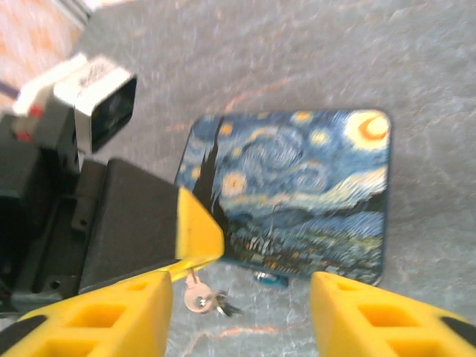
<question>Measured only along the gripper's pointing direction, how far away from the fingertips is the starry-print box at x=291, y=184?</question>
<answer>approx. 0.12 meters</answer>
<question>Looking at the image, how far left or right of the fingertips is the starry-print box?</question>
<answer>right by 0.04 meters</answer>
